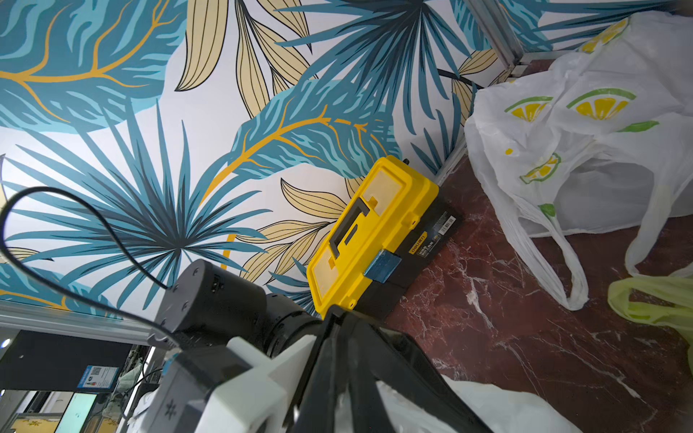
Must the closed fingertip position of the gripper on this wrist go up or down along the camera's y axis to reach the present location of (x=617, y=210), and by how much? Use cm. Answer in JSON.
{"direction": "up", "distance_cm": 5.3}

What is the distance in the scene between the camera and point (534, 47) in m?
0.55

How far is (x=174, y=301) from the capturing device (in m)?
0.19

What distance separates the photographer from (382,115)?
1.873ft

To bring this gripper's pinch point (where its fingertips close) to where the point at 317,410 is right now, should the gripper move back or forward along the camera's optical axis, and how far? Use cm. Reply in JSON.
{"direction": "back", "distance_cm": 3.3}

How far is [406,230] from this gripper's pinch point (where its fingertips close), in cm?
38.8

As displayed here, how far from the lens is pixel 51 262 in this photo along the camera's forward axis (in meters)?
0.48

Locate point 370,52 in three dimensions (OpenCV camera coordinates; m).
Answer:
(0.061, -0.310, 0.504)

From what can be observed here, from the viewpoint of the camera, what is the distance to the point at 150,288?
0.57 meters

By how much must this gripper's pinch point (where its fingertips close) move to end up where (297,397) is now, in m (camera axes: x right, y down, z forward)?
(-0.021, 0.030, 0.018)

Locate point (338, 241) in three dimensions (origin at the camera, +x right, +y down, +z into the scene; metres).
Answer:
(-0.004, 0.061, 0.560)

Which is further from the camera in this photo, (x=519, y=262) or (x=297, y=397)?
(x=519, y=262)

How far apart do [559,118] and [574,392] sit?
0.38 metres

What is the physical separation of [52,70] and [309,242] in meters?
0.53

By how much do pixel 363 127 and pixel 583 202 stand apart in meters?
0.41

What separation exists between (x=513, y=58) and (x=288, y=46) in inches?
21.25

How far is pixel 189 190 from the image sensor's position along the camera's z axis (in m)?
0.50

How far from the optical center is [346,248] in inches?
20.73

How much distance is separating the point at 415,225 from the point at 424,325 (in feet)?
0.69

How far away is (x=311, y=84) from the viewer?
493mm

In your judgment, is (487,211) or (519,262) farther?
(487,211)

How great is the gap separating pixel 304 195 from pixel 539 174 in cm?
45.9

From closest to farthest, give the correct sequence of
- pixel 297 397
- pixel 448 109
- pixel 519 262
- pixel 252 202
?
pixel 297 397 → pixel 519 262 → pixel 252 202 → pixel 448 109

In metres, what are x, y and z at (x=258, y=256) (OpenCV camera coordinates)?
(-0.212, 0.104, 0.626)

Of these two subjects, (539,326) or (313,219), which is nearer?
(539,326)

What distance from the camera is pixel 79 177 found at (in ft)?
1.42

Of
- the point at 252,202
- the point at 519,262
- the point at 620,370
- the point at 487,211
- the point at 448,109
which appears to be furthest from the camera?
the point at 448,109
